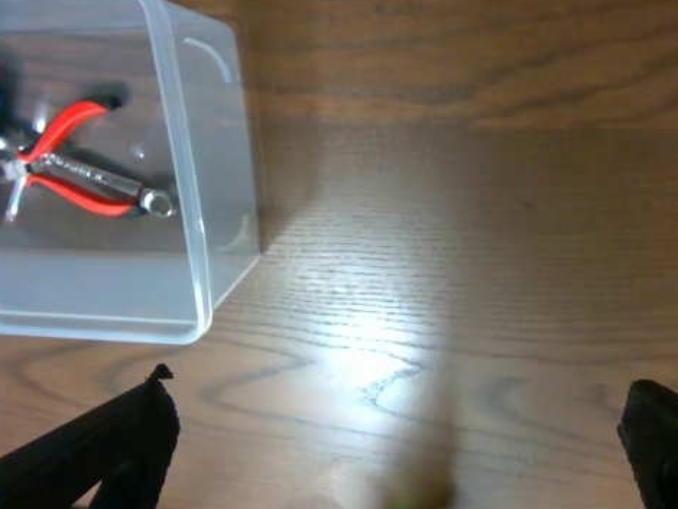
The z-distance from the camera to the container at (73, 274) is 0.353 m.
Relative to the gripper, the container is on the left.
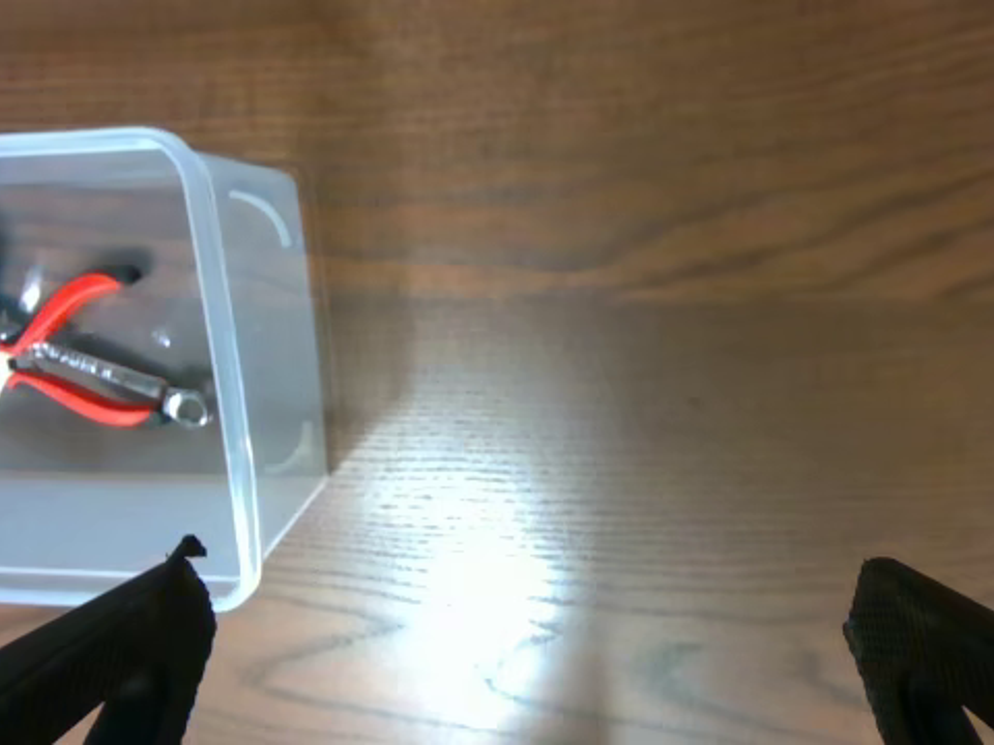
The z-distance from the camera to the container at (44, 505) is 0.364 m.
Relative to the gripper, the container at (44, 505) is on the left.
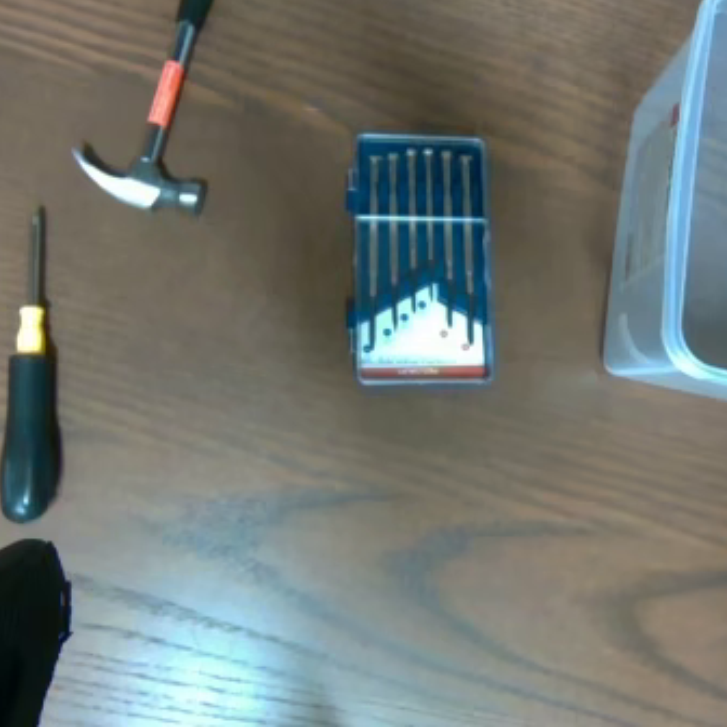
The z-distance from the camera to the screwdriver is 0.323 m.
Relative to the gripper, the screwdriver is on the left.
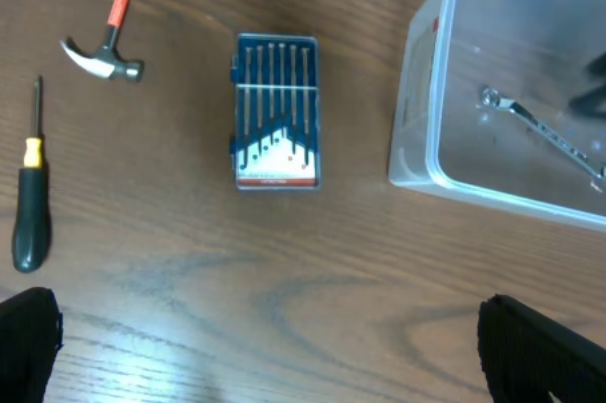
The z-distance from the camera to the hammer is 0.349 m.
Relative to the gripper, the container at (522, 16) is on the right.
